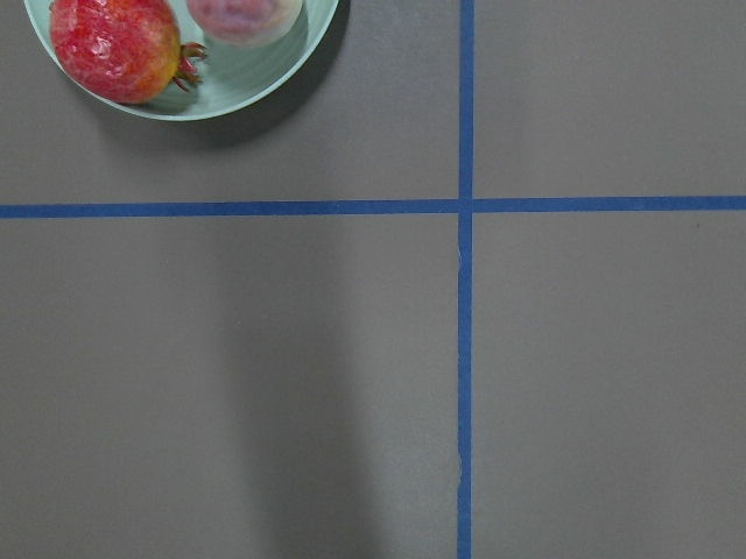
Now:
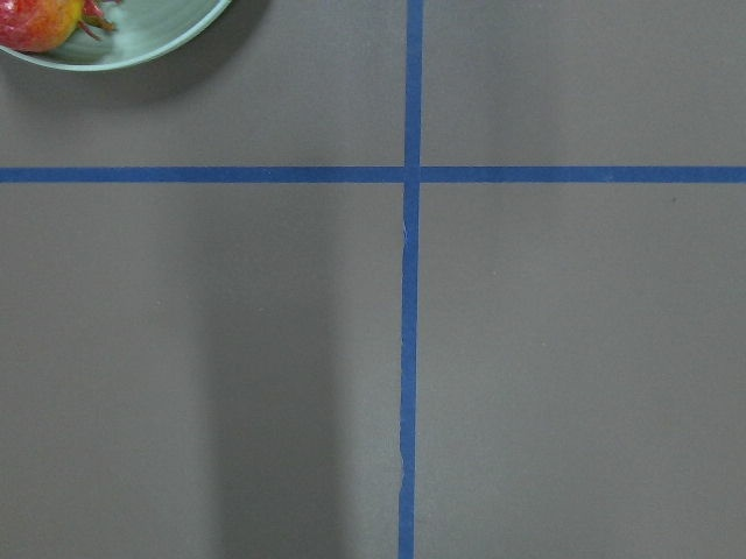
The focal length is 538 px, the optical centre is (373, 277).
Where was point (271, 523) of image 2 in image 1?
[342, 518]
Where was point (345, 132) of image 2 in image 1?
[405, 169]
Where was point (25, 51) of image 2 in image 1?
[121, 103]
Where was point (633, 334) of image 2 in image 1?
[663, 344]
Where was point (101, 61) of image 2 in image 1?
[190, 110]
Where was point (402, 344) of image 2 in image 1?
[458, 356]
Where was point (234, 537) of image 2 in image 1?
[309, 532]
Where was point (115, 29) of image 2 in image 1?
[200, 81]
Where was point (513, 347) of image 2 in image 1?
[557, 357]
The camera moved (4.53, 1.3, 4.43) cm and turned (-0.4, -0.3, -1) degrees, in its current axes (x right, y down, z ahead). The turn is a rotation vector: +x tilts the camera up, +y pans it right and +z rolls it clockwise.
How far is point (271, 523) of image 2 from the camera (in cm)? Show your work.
Same point in image 1: (342, 518)
Lens distortion: small
Corrected for the turn = (342, 518) rotated by (0.4, 0.3, 1) degrees = (341, 513)
Parallax in x = 341 − 271 = 70 px
Pixels from centre = 341 − 373 = -32 px
Depth = (focal length × move right − pixels from centre × move ahead) / parallax = (538 × 4.53 − (-32) × 4.43) / 70 = (2437.14 − (-141.76)) / 70 = 2578.9 / 70 = 36.8 cm
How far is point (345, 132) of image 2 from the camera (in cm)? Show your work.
Same point in image 1: (405, 169)
Lens distortion: small
Corrected for the turn = (405, 169) rotated by (0.4, 0.3, 1) degrees = (410, 166)
Parallax in x = 410 − 345 = 65 px
Pixels from centre = 410 − 373 = 37 px
Depth = (focal length × move right − pixels from centre × move ahead) / parallax = (538 × 4.53 − 37 × 4.43) / 65 = (2437.14 − 163.91) / 65 = 2273.23 / 65 = 35.0 cm
